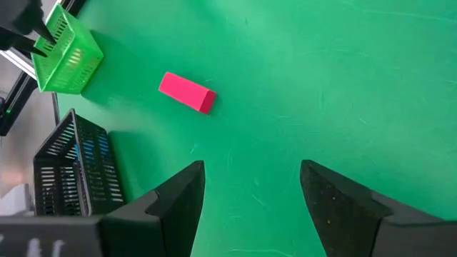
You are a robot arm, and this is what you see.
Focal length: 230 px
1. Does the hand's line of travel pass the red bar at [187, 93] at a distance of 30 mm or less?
No
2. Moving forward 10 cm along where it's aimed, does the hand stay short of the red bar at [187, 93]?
Yes
